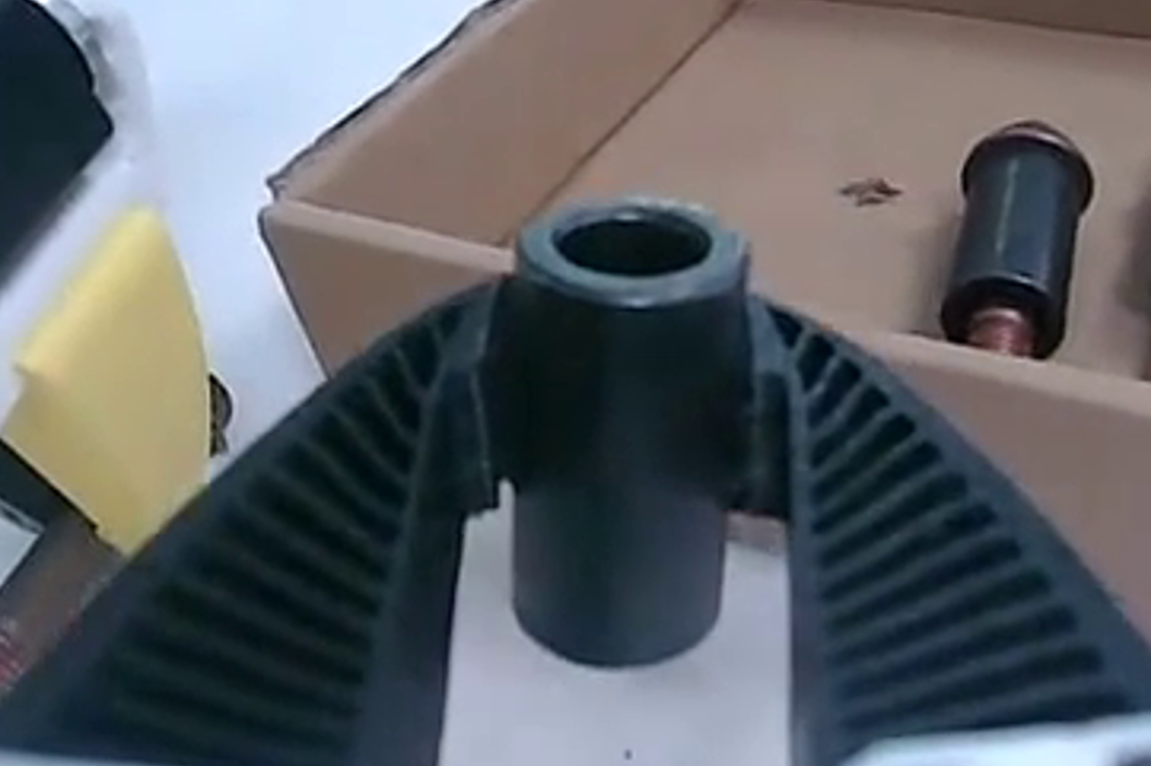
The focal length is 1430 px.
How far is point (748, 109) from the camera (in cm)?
28.8
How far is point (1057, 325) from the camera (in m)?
0.206
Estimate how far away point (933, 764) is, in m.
0.078
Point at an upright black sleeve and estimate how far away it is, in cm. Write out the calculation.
Pixel: (631, 433)
Edges: (618, 205), (618, 665)
Size in pixels = 665 - 205 = 460 px
Physical size: about 3.9 cm
Distance = focal length * physical size / size in pixels = 1430 * 3.9 / 460 = 12.1 cm
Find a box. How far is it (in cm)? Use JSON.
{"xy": [1146, 500], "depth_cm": 15.5}
